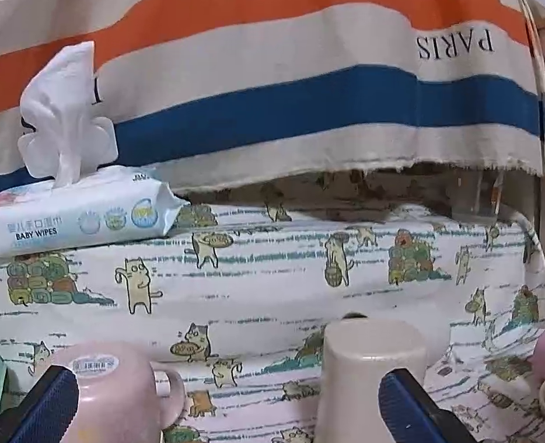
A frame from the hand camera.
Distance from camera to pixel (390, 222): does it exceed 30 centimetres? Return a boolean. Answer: True
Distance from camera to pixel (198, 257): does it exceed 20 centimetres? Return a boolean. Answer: True
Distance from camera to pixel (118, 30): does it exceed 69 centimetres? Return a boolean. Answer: False
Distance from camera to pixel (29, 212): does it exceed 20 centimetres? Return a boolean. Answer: True
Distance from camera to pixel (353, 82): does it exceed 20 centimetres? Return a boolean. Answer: True
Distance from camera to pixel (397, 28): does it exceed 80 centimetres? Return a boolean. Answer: False
